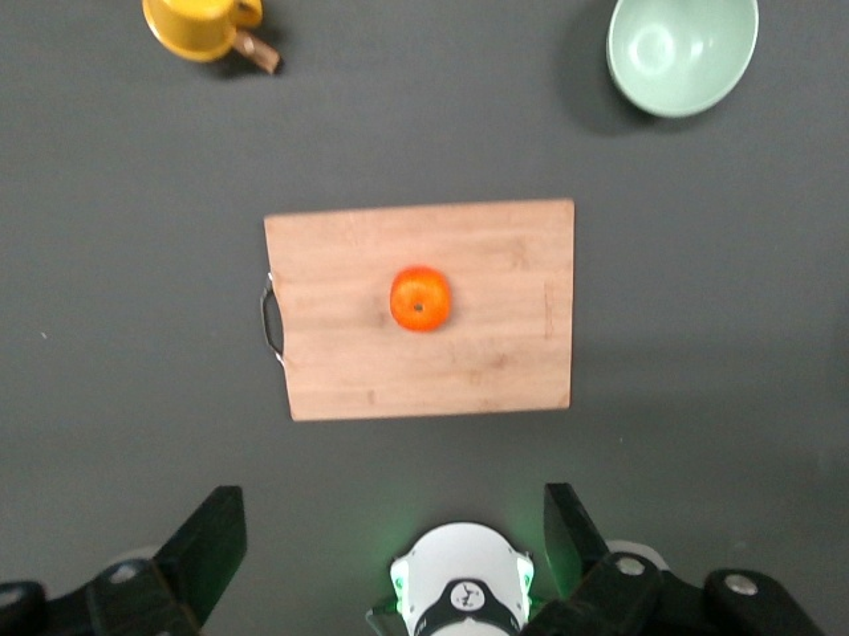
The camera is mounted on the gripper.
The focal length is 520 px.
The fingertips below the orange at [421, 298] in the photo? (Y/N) Y.
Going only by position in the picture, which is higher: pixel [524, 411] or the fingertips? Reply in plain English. Pixel [524, 411] is higher in the picture.
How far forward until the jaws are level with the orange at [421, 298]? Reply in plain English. Along where the gripper points, the separation between its tips and the orange at [421, 298] is 35.6 centimeters.
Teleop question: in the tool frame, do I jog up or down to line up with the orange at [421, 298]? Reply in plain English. For pointing at the orange at [421, 298], the required vertical shift in the end effector's frame is up.
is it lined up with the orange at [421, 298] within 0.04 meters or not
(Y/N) N
